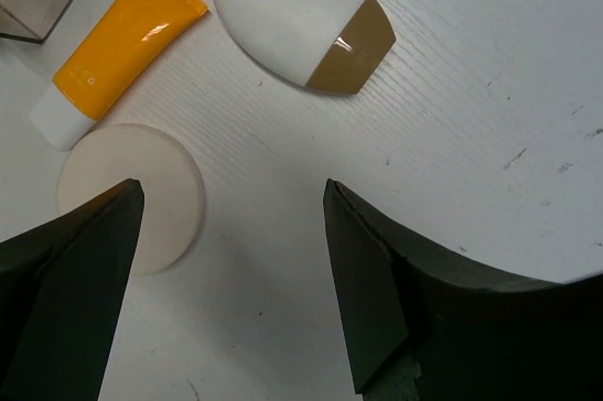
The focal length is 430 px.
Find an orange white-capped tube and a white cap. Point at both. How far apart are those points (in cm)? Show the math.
Orange white-capped tube: at (155, 7), depth ≈ 23.2 cm
White cap: at (57, 119), depth ≈ 24.1 cm
Gap across the image ≈ 8.3 cm
Depth gap = 24.1 - 23.2 = 0.9 cm
Distance = √(gap across the image² + depth gap²) = √(8.3² + 0.9²) = 8.3 cm
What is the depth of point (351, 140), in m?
0.236
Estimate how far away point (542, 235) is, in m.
0.225
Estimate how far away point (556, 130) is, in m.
0.220
